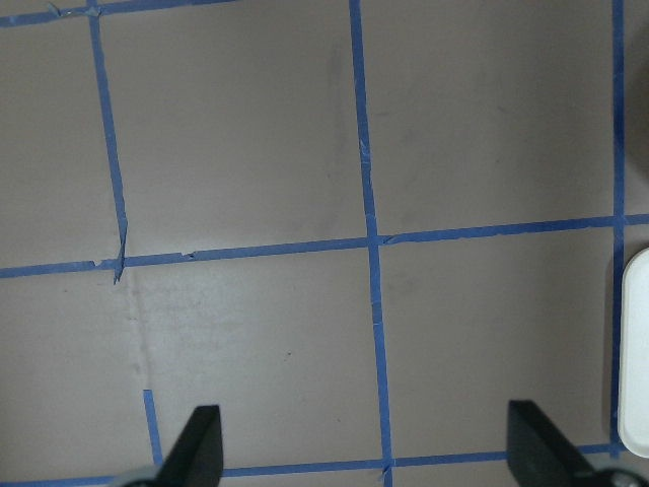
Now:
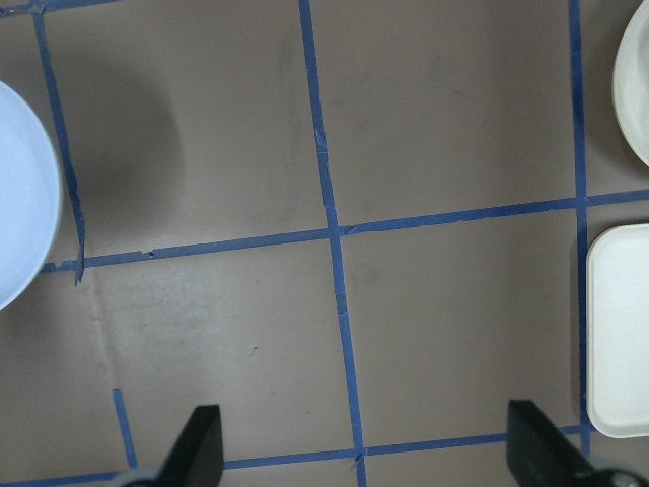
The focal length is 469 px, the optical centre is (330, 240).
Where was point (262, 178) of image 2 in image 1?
[305, 185]
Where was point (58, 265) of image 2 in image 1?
[97, 263]
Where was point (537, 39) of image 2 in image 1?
[581, 60]
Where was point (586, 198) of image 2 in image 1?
[624, 217]
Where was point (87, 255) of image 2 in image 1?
[128, 254]
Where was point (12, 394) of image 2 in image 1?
[43, 391]
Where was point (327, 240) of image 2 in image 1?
[366, 249]
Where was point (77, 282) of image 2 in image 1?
[116, 281]
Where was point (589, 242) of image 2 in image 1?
[625, 261]
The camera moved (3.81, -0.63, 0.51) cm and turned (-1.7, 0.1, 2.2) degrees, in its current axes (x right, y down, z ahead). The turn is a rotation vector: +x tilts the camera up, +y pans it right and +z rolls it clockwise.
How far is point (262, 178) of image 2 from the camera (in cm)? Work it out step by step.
In image 1: (305, 185)
Lens distortion: small
Without the rotation = (305, 185) rotated by (1.7, -0.1, -2.2) degrees = (302, 172)
Disparity in x = 302 - 262 = 40 px
Pixels from centre = 302 - 330 = -28 px
Depth = (focal length * move right - pixels from centre * move ahead) / disparity = (469 * 3.81 - (-28) * 0.51) / 40 = (1786.89 - (-14.28)) / 40 = 1801.17 / 40 = 45.0 cm
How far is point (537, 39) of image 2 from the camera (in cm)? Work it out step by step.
In image 1: (581, 60)
Lens distortion: small
Without the rotation = (581, 60) rotated by (1.7, -0.1, -2.2) degrees = (576, 34)
Disparity in x = 576 - 537 = 39 px
Pixels from centre = 576 - 330 = 246 px
Depth = (focal length * move right - pixels from centre * move ahead) / disparity = (469 * 3.81 - 246 * 0.51) / 39 = (1786.89 - 125.46) / 39 = 1661.43 / 39 = 42.6 cm
